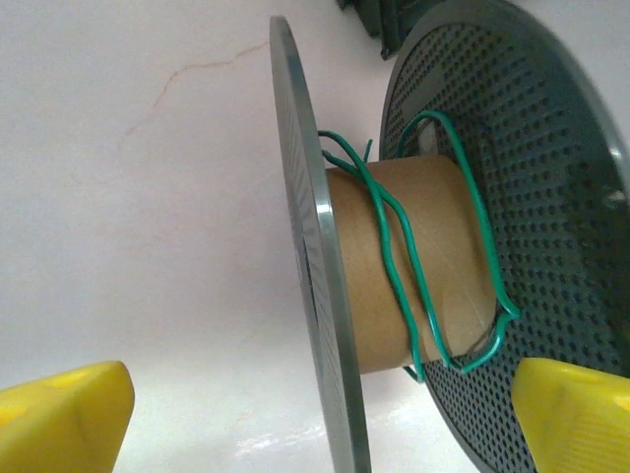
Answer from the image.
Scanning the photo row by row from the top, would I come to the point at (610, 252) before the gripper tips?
Yes
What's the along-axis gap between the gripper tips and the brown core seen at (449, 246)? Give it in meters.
Approximately 0.045m
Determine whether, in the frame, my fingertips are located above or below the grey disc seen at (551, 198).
Below
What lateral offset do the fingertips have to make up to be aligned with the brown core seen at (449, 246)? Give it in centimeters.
4.2cm to the right
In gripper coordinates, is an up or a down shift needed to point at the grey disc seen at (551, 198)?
Up
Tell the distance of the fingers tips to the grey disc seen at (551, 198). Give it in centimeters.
Approximately 7.5cm
